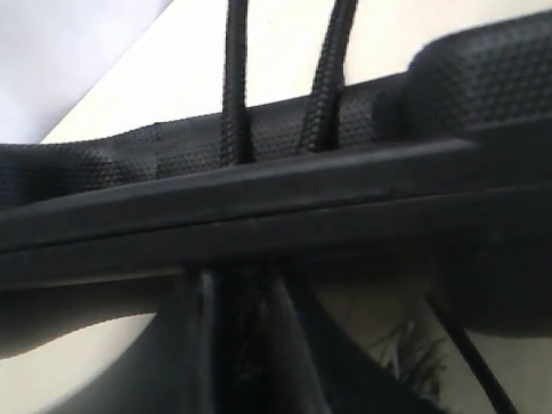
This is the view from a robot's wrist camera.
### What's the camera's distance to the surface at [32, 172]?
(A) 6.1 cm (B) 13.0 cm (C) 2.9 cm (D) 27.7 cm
(B) 13.0 cm

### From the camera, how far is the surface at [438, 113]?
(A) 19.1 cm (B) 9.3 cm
(B) 9.3 cm

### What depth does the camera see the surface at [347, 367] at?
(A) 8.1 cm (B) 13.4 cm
(A) 8.1 cm

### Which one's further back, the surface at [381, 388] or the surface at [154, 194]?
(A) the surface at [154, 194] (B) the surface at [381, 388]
(A) the surface at [154, 194]

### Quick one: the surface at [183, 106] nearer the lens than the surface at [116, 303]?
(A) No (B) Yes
(A) No

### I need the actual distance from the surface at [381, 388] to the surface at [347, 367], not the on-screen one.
0.7 cm.

